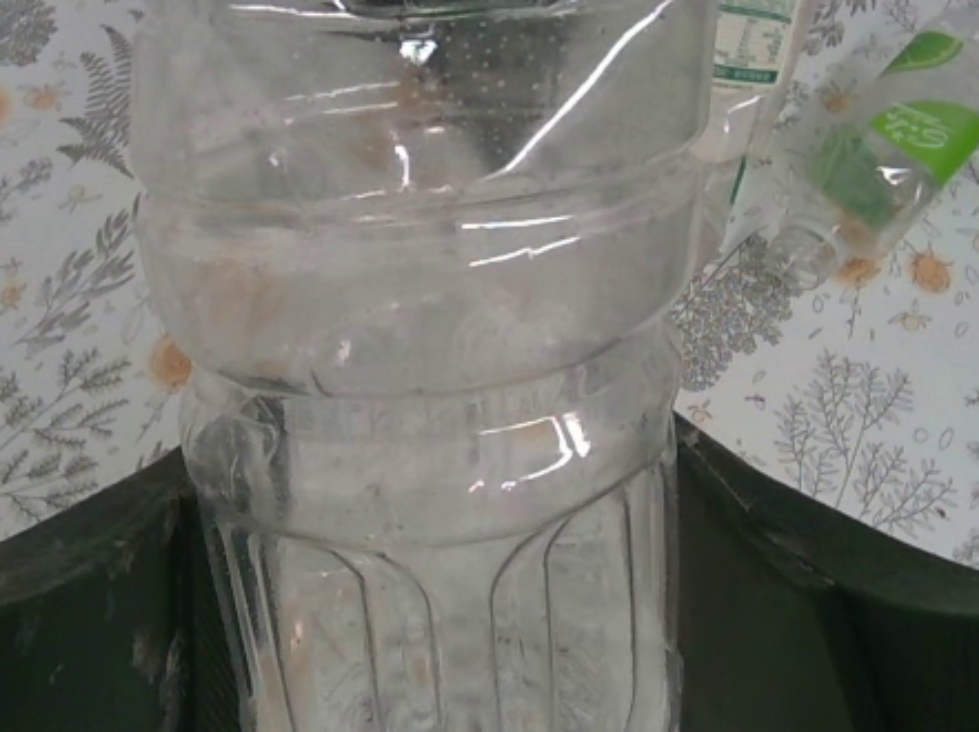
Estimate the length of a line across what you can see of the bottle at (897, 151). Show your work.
Actual size ~ 5.0 cm
Edges: (853, 114), (939, 187)
Apparent size = sqrt((939 - 853)**2 + (187 - 114)**2) = 113 px
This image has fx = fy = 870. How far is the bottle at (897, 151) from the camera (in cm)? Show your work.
Distance = focal length * actual size / apparent size = 870 * 5.0 / 113 = 38.5 cm
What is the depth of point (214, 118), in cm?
10.4
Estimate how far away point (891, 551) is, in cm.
8.3
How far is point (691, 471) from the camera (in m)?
0.111
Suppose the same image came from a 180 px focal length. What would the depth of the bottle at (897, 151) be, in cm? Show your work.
Distance = focal length * actual size / apparent size = 180 * 5.0 / 113 = 8.0 cm
